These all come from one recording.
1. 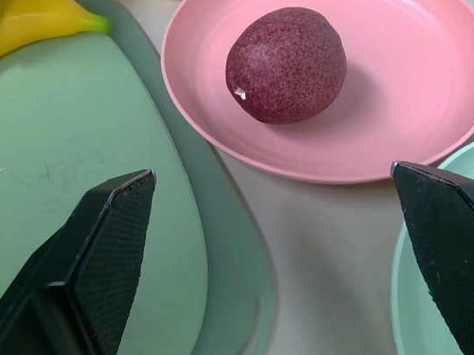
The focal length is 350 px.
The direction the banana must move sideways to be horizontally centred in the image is right.
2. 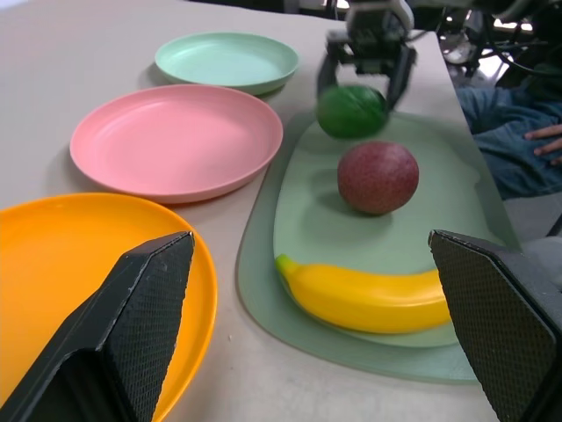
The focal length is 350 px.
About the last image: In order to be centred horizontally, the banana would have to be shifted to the left.
